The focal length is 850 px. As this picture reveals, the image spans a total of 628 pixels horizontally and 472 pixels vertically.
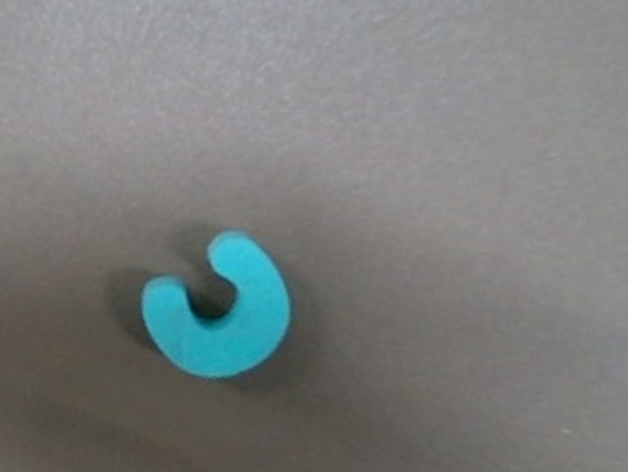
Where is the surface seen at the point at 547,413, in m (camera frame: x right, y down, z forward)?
(0.042, 0.033, 0.162)

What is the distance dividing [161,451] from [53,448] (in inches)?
0.78

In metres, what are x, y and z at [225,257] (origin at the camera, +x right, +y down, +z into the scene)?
(-0.015, 0.004, 0.143)

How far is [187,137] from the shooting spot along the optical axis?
5.76 inches

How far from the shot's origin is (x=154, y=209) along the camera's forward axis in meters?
0.147

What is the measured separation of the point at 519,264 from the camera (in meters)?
0.158

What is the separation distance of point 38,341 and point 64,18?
0.182 feet

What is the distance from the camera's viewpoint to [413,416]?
158mm

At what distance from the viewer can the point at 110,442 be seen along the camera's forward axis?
15.0cm

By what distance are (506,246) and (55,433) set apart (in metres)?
0.087

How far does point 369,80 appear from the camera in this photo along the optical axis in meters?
0.150

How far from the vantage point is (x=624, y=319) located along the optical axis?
162mm

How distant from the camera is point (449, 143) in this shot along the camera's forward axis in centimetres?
15.4

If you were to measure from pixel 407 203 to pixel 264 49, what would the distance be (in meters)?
0.036

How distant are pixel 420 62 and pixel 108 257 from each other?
62 millimetres

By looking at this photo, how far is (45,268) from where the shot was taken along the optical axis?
14.5cm

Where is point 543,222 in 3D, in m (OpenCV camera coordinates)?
(0.039, -0.002, 0.158)
